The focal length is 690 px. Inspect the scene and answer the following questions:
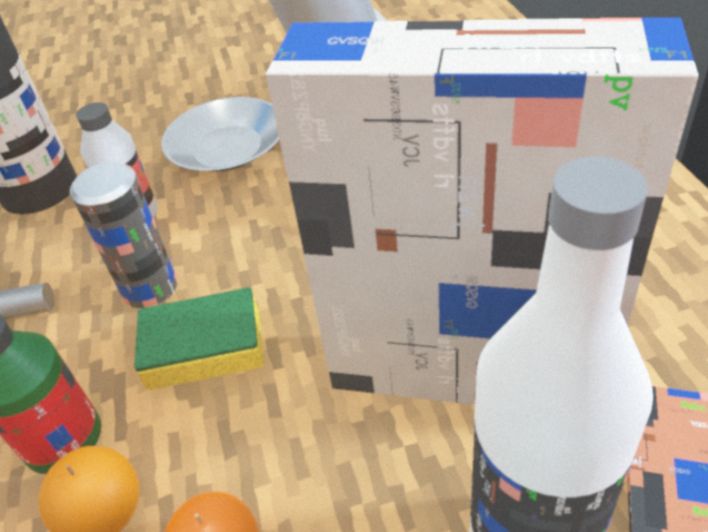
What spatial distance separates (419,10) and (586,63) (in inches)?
28.16

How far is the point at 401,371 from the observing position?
51.0cm

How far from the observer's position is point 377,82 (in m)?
0.337

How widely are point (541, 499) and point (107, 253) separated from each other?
1.324 feet

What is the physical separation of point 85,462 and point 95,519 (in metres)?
0.037

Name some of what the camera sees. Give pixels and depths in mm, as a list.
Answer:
- bottle (26, 392): 455 mm
- box (458, 174): 369 mm
- can (125, 234): 558 mm
- plate (221, 134): 805 mm

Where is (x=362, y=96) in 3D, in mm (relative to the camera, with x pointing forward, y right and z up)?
(344, 4, 86)

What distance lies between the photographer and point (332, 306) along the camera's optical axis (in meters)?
0.471

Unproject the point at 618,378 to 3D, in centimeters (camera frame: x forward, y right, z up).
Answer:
(27.9, 10.6, -4.5)

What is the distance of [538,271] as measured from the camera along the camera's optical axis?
41.0 cm

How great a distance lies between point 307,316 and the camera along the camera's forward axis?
1.973 feet

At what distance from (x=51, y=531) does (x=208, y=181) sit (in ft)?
1.324

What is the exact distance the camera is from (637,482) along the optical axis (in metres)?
0.461

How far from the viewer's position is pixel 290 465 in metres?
0.504

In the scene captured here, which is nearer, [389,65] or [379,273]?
[389,65]

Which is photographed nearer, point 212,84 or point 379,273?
point 379,273

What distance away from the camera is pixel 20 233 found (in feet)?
2.364
